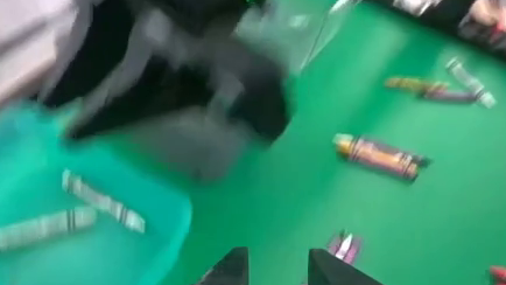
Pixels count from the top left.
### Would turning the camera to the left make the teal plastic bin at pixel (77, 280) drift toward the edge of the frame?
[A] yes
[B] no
[B] no

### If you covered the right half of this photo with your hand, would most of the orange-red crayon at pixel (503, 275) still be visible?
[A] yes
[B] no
[B] no

